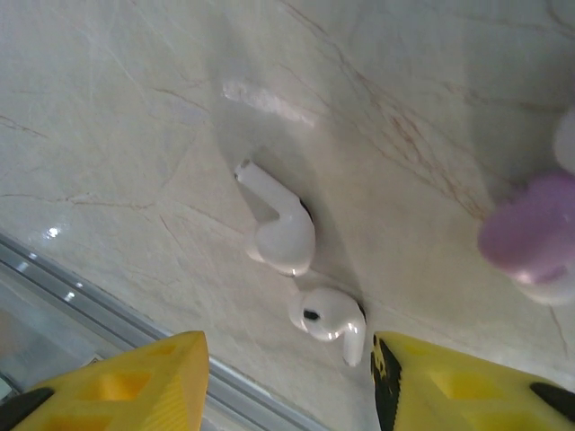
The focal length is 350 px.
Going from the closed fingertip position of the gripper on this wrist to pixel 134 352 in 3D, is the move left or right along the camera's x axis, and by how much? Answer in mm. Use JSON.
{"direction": "left", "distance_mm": 34}

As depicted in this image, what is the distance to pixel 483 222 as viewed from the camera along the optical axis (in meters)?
0.075

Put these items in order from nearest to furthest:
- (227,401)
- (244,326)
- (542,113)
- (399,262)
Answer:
(542,113) → (399,262) → (244,326) → (227,401)

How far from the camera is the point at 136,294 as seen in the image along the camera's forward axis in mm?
178

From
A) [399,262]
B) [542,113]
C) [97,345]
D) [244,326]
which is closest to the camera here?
[542,113]

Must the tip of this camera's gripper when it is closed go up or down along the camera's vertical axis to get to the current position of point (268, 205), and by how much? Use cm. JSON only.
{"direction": "up", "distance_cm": 3.8}

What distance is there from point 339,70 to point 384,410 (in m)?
0.077

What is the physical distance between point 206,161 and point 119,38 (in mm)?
39

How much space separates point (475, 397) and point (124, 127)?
118mm

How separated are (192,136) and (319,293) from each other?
61 millimetres

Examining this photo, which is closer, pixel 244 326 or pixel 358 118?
pixel 358 118

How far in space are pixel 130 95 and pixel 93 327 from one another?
0.195 m

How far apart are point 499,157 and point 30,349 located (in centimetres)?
45.0

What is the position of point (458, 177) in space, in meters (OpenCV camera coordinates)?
(0.037, -0.008, 0.074)

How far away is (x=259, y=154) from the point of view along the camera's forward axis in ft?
0.309

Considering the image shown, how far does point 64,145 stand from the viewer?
0.441 ft

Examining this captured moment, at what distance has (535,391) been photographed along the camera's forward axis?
0.199ft

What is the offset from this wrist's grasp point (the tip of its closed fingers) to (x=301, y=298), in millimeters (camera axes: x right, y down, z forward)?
(4, -8, 24)

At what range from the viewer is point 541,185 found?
2.43 inches

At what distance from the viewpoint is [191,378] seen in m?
0.080

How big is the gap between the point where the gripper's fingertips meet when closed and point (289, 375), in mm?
69

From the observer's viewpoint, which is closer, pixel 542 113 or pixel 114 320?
pixel 542 113

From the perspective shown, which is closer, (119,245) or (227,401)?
(119,245)

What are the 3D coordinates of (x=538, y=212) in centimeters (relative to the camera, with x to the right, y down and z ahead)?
(4.5, -0.1, 6.1)

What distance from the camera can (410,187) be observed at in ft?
0.262

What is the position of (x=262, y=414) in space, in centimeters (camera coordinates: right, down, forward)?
(-1.1, 10.7, 19.0)

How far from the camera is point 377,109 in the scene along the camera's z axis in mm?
74
